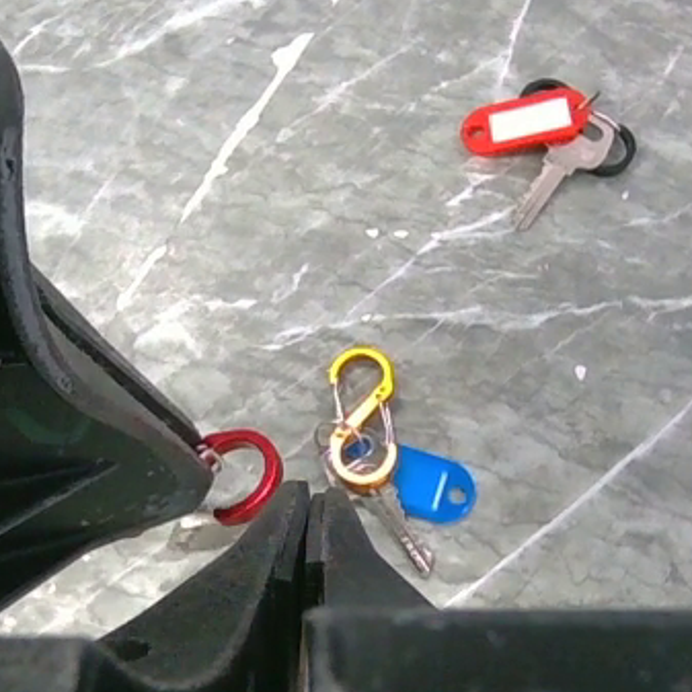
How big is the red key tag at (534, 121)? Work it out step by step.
True size ~ 4.9 cm
Edge pixels: (462, 140), (590, 108)
Apparent size = sqrt((590 - 462)**2 + (140 - 108)**2) = 132 px
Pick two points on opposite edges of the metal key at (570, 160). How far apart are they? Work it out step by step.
True size ~ 4.8 cm
Edge pixels: (518, 205), (611, 125)
Apparent size = sqrt((611 - 518)**2 + (205 - 125)**2) = 123 px
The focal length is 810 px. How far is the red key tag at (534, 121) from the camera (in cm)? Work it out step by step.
Distance from the camera = focal length * true size / apparent size = 810 * 4.9 / 132 = 30.1 cm
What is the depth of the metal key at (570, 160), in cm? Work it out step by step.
Distance from the camera = focal length * true size / apparent size = 810 * 4.8 / 123 = 31.6 cm
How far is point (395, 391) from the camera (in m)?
0.289
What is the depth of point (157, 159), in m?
0.324
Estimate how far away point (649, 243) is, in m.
0.301
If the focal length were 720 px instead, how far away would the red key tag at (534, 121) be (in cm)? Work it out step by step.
Distance from the camera = focal length * true size / apparent size = 720 * 4.9 / 132 = 26.7 cm
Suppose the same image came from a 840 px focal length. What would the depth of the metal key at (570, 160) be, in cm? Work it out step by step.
Distance from the camera = focal length * true size / apparent size = 840 * 4.8 / 123 = 32.8 cm
